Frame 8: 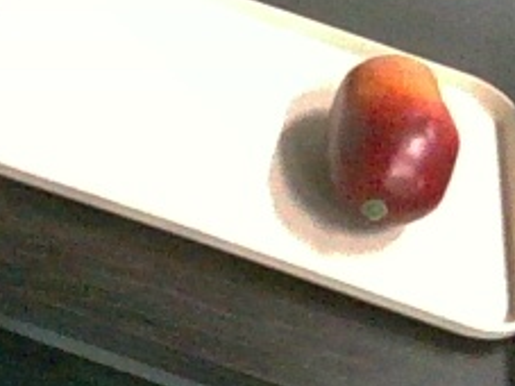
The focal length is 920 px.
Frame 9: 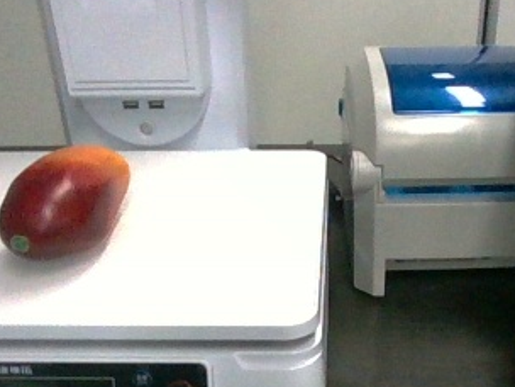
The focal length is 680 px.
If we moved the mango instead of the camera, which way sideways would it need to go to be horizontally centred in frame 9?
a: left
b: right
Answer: b
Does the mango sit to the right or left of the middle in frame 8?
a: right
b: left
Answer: a
